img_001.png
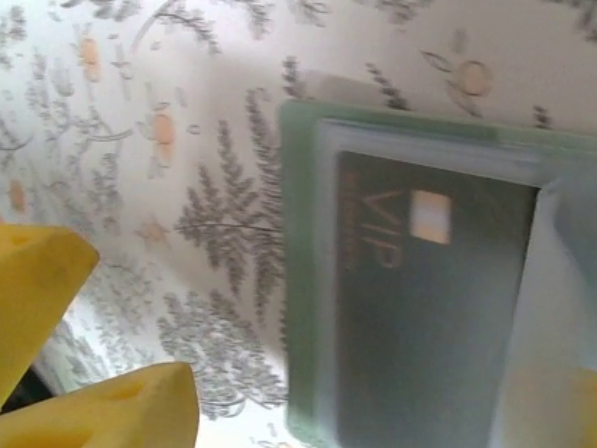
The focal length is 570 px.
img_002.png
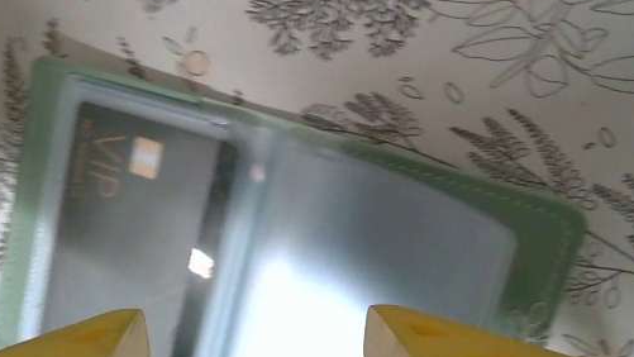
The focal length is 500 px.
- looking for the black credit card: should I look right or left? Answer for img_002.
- Left
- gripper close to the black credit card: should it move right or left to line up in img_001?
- Right
